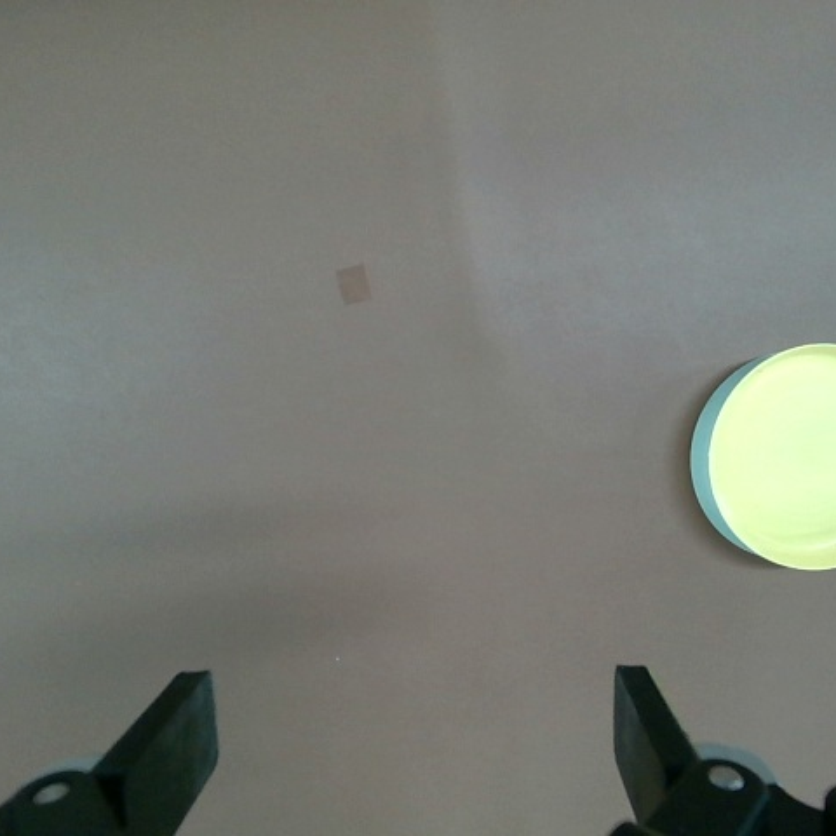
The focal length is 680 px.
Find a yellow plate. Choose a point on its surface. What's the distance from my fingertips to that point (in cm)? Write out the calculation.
Where the fingertips would meet: at (417, 680), depth ≈ 16.4 cm
Yellow plate: at (812, 439), depth ≈ 56.8 cm
Ahead = object depth − fingertip depth = 56.8 − 16.4 = 40.4 cm
Right of the fingertips ≈ 30.9 cm
Down from the fingertips ≈ -5.0 cm
Distance = √(ahead² + right² + down²) = √(40.4² + 30.9² + (-5.0)²) = 51.1 cm
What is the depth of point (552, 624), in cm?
58.3
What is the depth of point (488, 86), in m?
0.55
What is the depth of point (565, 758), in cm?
59.3
